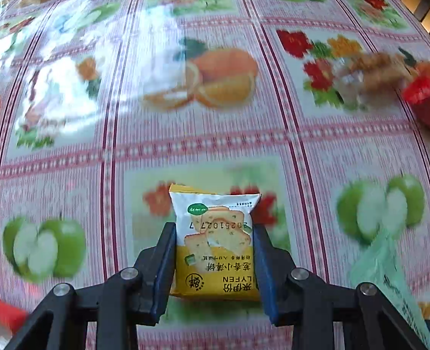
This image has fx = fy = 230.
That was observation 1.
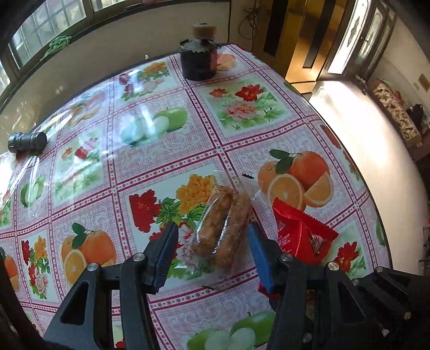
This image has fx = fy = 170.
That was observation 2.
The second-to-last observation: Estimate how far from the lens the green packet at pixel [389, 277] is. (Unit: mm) 109
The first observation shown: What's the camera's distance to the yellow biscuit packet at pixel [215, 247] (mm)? 109
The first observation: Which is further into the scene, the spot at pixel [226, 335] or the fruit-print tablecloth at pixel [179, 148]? fruit-print tablecloth at pixel [179, 148]
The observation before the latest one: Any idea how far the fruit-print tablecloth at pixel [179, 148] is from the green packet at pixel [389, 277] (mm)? 159
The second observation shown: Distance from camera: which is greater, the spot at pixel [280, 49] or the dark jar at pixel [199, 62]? spot at pixel [280, 49]
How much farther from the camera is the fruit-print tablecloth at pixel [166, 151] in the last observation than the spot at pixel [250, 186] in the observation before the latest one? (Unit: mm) 31
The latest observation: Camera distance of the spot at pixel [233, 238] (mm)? 118
